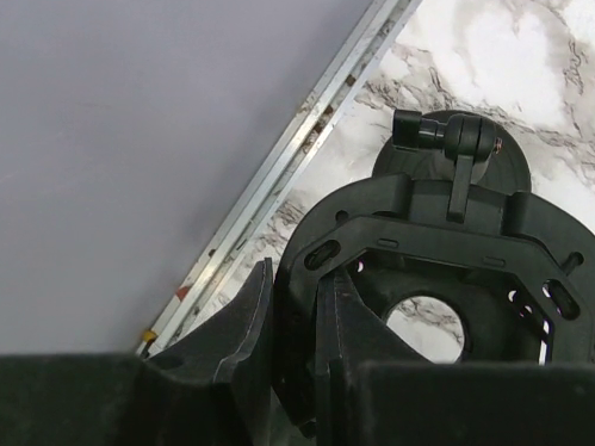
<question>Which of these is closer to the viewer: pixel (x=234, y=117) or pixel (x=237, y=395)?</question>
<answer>pixel (x=237, y=395)</answer>
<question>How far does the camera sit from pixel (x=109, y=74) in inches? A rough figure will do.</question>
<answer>9 inches</answer>
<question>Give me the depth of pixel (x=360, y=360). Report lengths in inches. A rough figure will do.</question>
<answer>3 inches</answer>
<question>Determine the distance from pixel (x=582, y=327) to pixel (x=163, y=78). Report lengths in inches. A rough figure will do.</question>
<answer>9 inches</answer>
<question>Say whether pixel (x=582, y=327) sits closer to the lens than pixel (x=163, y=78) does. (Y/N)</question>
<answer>Y</answer>
